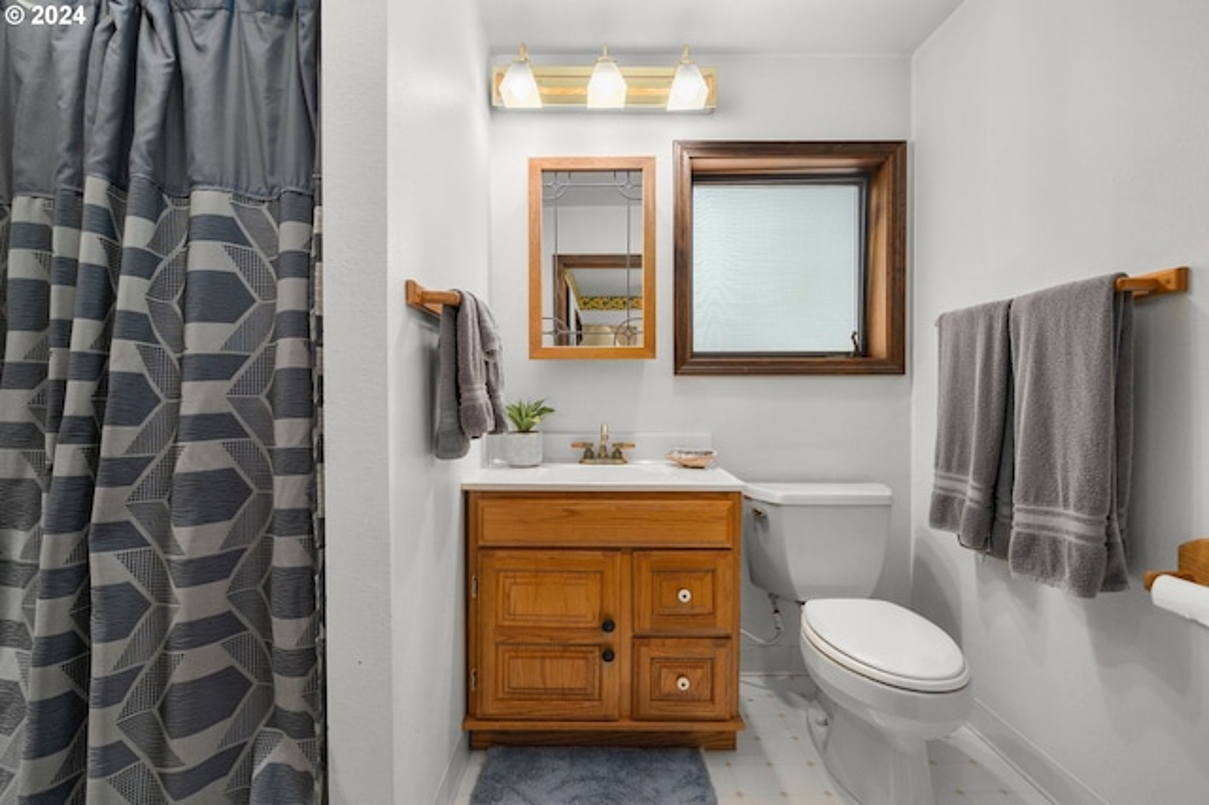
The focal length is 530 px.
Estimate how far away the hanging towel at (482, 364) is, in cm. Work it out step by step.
Edge pixels: (468, 291), (480, 438)
Real size: about 36.2 cm
Apparent size = sqrt((480 - 468)^2 + (438 - 291)^2) = 147 px
Distance from the camera = focal length * real size / apparent size = 530 * 36.2 / 147 = 130.5 cm
